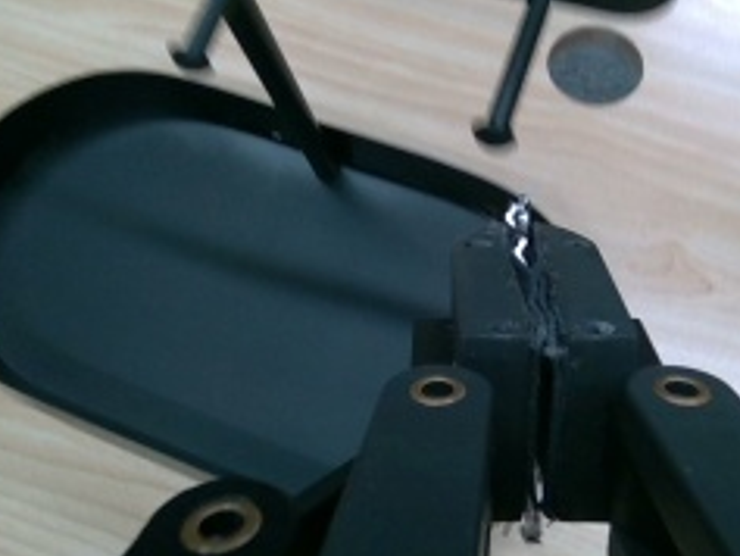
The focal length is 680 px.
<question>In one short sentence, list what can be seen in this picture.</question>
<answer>A black gripper with something shiny between its jaws, a dark rounded tray, some dark posts and a round grey disc can be seen on a light wood-grain surface.</answer>
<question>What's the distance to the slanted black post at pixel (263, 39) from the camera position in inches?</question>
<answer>9.0 inches.</answer>
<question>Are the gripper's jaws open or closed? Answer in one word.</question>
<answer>Closed</answer>
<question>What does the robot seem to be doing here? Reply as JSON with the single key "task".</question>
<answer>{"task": "holding a small shiny silvery item over a stand with a dark tray-like base"}</answer>
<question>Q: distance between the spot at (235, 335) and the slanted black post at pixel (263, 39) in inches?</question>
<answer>5.5 inches.</answer>
